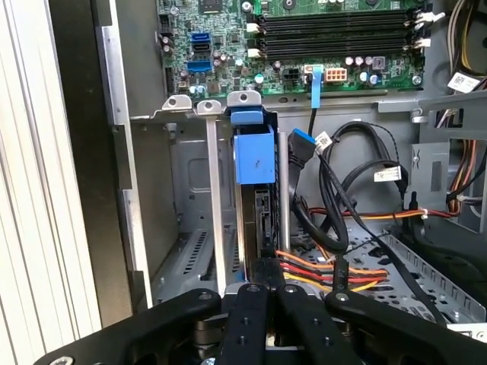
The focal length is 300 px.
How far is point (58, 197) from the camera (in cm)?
33.2
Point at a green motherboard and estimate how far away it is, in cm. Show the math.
Position in the image: (205, 36)
Endpoints: (161, 49), (405, 49)
Size in the image = 405 - 161 = 244 px
Actual size ≈ 22.5 cm
Distance from the camera = focal length × actual size / size in the image = 300 × 22.5 / 244 = 27.7 cm
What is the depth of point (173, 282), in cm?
21.2
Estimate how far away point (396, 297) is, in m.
0.209
